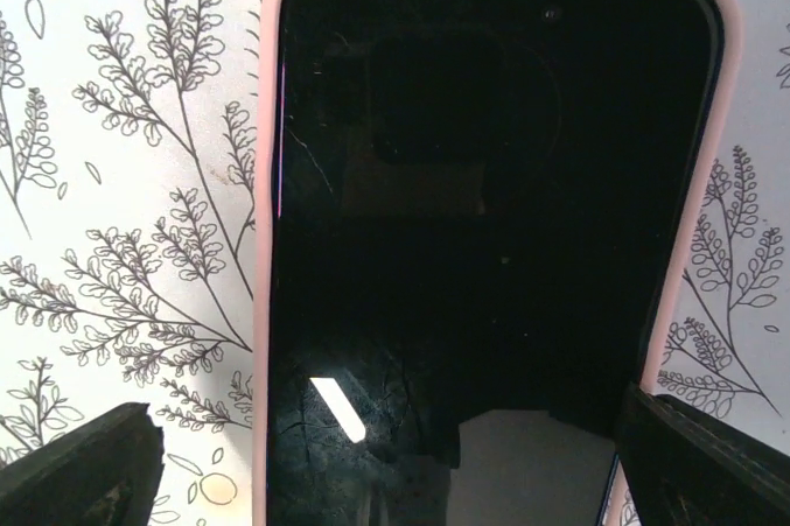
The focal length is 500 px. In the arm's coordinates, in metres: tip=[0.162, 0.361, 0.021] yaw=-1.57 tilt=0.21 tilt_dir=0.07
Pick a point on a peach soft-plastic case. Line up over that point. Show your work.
Peach soft-plastic case: pixel (728, 64)
Spot straight below the gripper: (401, 400)
Offset right in the image ~ 0.058 m
Offset up in the image ~ 0.065 m
Image right, in the arm's axes = (cos(yaw), sin(yaw)) = (cos(-1.57), sin(-1.57)) = (0.001, -1.000)
Image up, in the arm's axes = (-sin(yaw), cos(yaw)) = (1.000, 0.001)
Move = offset right * image right + offset up * image up = 0.058 * (0.001, -1.000) + 0.065 * (1.000, 0.001) = (0.065, -0.058) m
New position = tip + move = (0.162, 0.361) + (0.065, -0.058) = (0.227, 0.303) m
Length of the move = sqrt(0.065**2 + (-0.058)**2) = 0.087 m
Already lined up (within 0.02 m)? 0.087 >= 0.02, so no
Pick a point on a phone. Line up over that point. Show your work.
Phone: pixel (495, 103)
Spot straight below the gripper: (401, 400)
Offset right in the image ~ 0.017 m
Offset up in the image ~ 0.059 m
Image right, in the arm's axes = (cos(yaw), sin(yaw)) = (cos(-1.57), sin(-1.57)) = (0.001, -1.000)
Image up, in the arm's axes = (-sin(yaw), cos(yaw)) = (1.000, 0.001)
Move = offset right * image right + offset up * image up = 0.017 * (0.001, -1.000) + 0.059 * (1.000, 0.001) = (0.059, -0.017) m
New position = tip + move = (0.162, 0.361) + (0.059, -0.017) = (0.221, 0.344) m
Length of the move = sqrt(0.059**2 + (-0.017)**2) = 0.061 m
Already lined up (within 0.02 m)? 0.061 >= 0.02, so no
